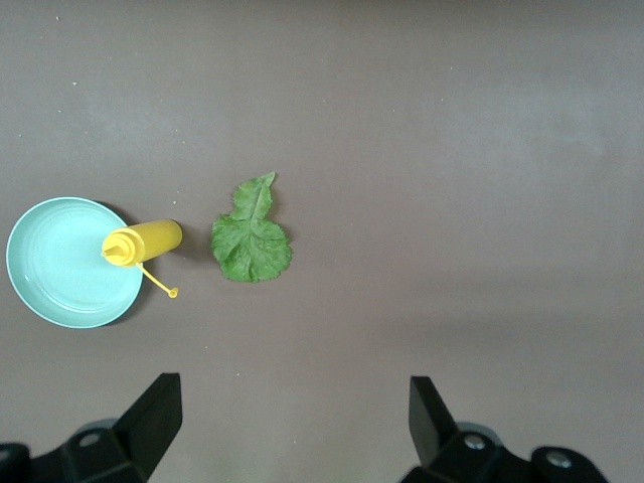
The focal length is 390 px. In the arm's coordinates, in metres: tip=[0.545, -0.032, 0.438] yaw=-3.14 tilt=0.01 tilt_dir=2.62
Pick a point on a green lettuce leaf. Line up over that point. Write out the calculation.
Green lettuce leaf: pixel (252, 237)
Going straight down, the gripper lands at: (311, 246)
Offset right in the image: about -0.089 m
Offset up in the image: about 0.016 m
Image right, in the arm's axes = (cos(yaw), sin(yaw)) = (cos(-3.14), sin(-3.14)) = (-1.000, -0.002)
Image up, in the arm's axes = (-sin(yaw), cos(yaw)) = (0.002, -1.000)
Move = offset right * image right + offset up * image up = -0.089 * (-1.000, -0.002) + 0.016 * (0.002, -1.000) = (0.089, -0.016) m
Target = tip + move = (0.545, -0.032) + (0.089, -0.016) = (0.634, -0.048) m
Length of the move = sqrt(0.089^2 + (-0.016)^2) = 0.090 m
Lined up to begin with (within 0.02 m)? 0.090 >= 0.02, so no
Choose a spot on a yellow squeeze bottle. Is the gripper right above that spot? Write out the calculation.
Yellow squeeze bottle: pixel (143, 242)
Going straight down, the gripper lands at: (311, 246)
Offset right in the image: about -0.197 m
Offset up in the image: about 0.026 m
Image right, in the arm's axes = (cos(yaw), sin(yaw)) = (cos(-3.14), sin(-3.14)) = (-1.000, -0.002)
Image up, in the arm's axes = (-sin(yaw), cos(yaw)) = (0.002, -1.000)
Move = offset right * image right + offset up * image up = -0.197 * (-1.000, -0.002) + 0.026 * (0.002, -1.000) = (0.197, -0.026) m
Target = tip + move = (0.545, -0.032) + (0.197, -0.026) = (0.742, -0.058) m
Length of the move = sqrt(0.197^2 + (-0.026)^2) = 0.199 m
Lined up (within 0.02 m)? 0.199 >= 0.02, so no
